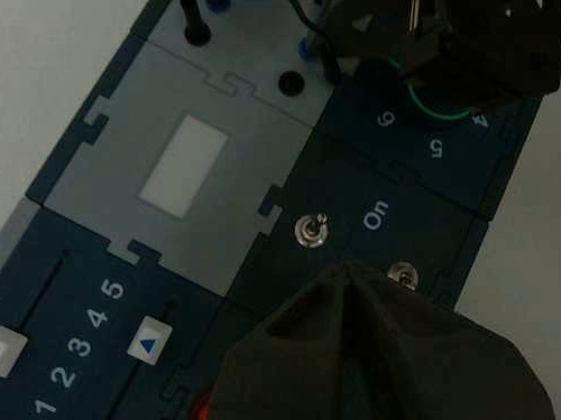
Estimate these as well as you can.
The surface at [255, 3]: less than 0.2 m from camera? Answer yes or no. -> No.
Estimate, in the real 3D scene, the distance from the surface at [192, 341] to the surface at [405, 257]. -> Going straight from the surface at [192, 341] to the surface at [405, 257] covers 115 mm.
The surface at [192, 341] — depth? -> In this image, the depth of the surface at [192, 341] is roughly 239 mm.
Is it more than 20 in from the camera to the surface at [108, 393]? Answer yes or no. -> No.
